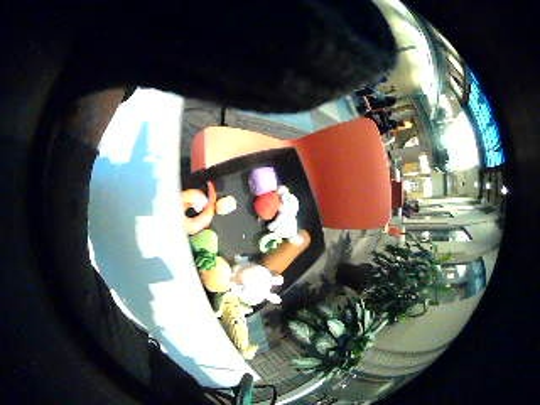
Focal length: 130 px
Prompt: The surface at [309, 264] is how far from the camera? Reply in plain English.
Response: Around 38.5 cm.

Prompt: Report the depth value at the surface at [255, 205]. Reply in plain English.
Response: Roughly 36.6 cm from the viewpoint.

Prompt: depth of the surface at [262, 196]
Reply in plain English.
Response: The camera is 36.3 cm from the surface at [262, 196].

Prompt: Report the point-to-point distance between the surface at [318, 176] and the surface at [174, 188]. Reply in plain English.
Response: 43.1 cm

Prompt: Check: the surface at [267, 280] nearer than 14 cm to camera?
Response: No

